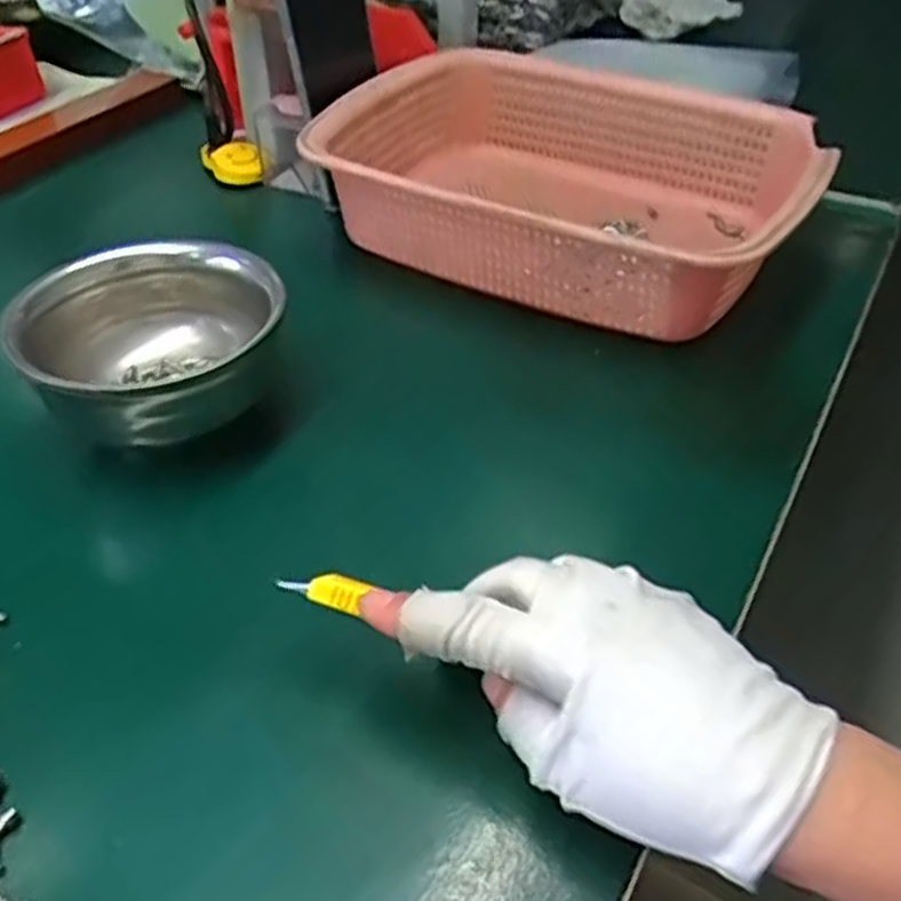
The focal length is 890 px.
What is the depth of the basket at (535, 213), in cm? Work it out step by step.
Edges: (299, 136), (788, 236)
True size ≈ 31.7 cm
Apparent size = sqrt((788 - 299)^2 + (236 - 136)^2) = 499 px
Distance = focal length * true size / apparent size = 890 * 31.7 / 499 = 56.5 cm
